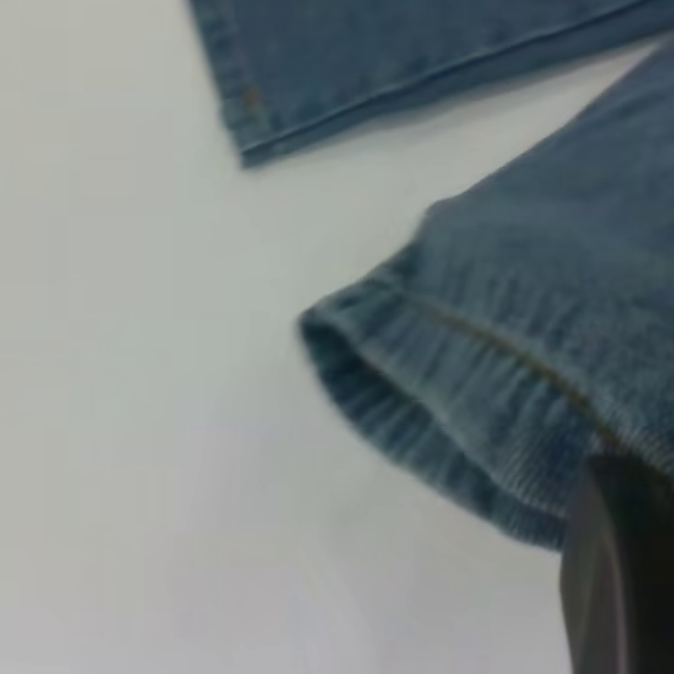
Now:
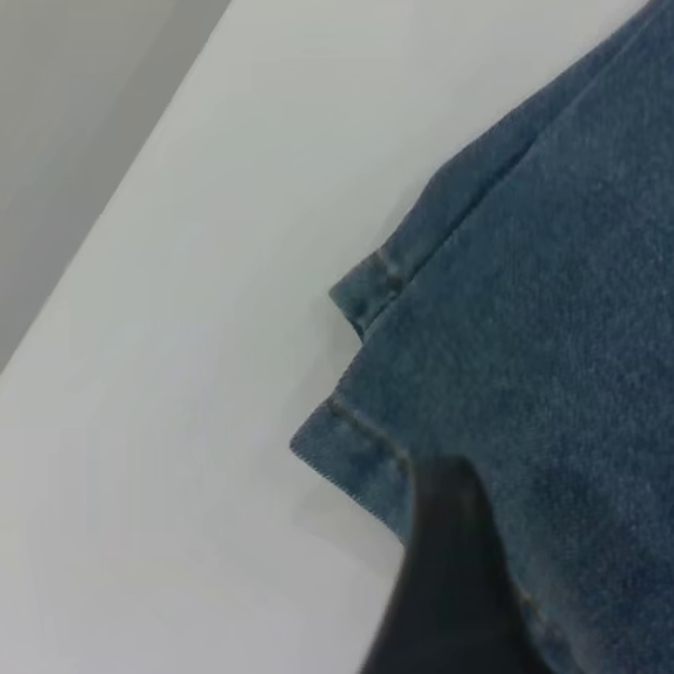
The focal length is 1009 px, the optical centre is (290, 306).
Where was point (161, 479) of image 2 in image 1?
[69, 31]
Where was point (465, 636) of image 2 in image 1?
on the gripper
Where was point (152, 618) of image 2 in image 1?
[64, 111]
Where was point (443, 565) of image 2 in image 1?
on the gripper
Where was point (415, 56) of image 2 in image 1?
out of view
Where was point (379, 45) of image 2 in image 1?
out of view
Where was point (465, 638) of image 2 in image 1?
on the gripper
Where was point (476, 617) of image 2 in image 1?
on the gripper
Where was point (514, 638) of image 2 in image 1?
on the gripper
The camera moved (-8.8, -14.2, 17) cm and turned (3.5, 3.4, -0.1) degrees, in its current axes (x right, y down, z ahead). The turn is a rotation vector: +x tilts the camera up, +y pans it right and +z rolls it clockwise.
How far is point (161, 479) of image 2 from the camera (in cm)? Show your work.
In image 1: (69, 31)
Lens distortion: small
With the camera's turn undone = (69, 31) rotated by (-3.5, -3.4, 0.1) degrees = (10, 92)
Shift in y = 92 - 479 = -387 px
Pixels from centre = 92 - 306 = -214 px
Depth = (focal length × move down - pixels from centre × move ahead) / shift = (1009 × (-14.2) - (-214) × 17) / (-387) = (-14327.8 - (-3638)) / (-387) = -10689.8 / (-387) = 27.6 cm
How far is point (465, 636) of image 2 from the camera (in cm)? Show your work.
In image 1: it moves with the camera, so can't triangulate
Depth ≈ 8.6 cm
